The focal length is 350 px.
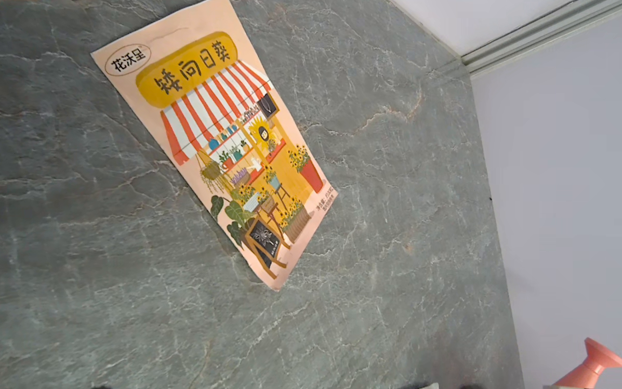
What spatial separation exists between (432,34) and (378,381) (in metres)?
0.479

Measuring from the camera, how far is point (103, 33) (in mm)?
190

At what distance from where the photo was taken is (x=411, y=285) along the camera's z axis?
1.240 feet

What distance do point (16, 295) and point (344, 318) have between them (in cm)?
22.3

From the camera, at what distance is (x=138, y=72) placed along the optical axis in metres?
0.198

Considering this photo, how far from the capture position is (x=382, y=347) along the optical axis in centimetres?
32.1

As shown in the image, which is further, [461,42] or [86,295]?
[461,42]

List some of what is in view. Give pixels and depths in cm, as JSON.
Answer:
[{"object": "beige packet", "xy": [216, 140], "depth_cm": 22.9}]

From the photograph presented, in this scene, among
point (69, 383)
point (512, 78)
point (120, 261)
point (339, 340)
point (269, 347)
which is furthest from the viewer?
point (512, 78)

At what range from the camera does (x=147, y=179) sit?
0.627ft

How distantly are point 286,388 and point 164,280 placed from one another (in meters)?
0.112

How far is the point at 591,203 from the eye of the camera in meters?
0.580

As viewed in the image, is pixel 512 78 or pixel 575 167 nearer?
pixel 575 167

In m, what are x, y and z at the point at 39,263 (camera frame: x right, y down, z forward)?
(-0.123, 0.029, 0.145)

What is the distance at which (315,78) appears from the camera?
1.072 ft

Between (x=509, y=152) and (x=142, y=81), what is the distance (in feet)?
2.048

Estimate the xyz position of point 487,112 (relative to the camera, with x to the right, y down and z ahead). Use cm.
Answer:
(31.4, -13.7, 67.4)

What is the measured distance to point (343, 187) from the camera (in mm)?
325
